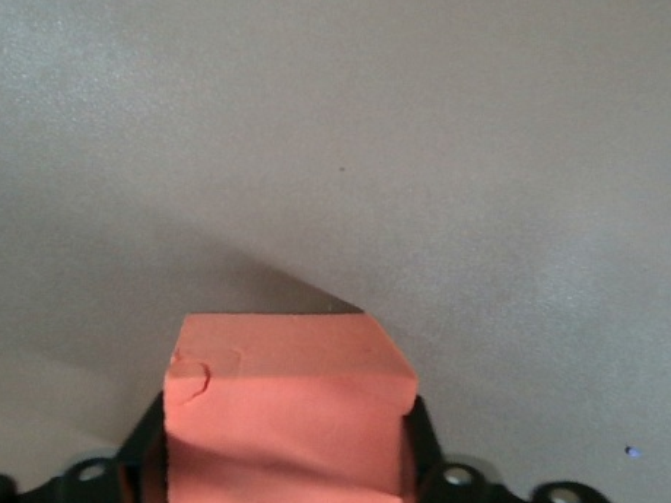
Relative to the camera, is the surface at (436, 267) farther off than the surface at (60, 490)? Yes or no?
Yes
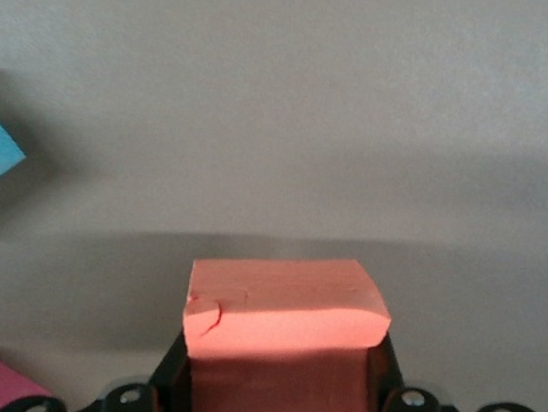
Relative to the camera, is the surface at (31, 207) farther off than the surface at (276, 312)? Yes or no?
Yes
